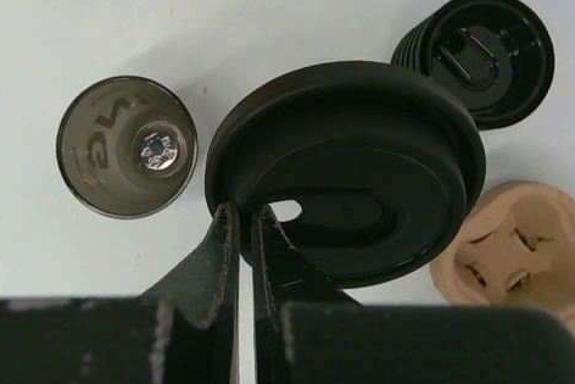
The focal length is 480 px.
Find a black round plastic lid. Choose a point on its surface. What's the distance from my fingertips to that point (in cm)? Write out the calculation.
Where the fingertips would meet: pixel (247, 211), depth ≈ 14.9 cm
Black round plastic lid: pixel (487, 50), depth ≈ 32.3 cm
Forward = object depth − fingertip depth = 32.3 − 14.9 = 17.4 cm
Right of the fingertips ≈ 16.2 cm
Down from the fingertips ≈ -9.0 cm
Total distance = √(forward² + right² + down²) = √(17.4² + 16.2² + (-9.0)²) = 25.4 cm
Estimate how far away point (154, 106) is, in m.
0.347
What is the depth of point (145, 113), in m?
0.365
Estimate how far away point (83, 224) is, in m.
0.390
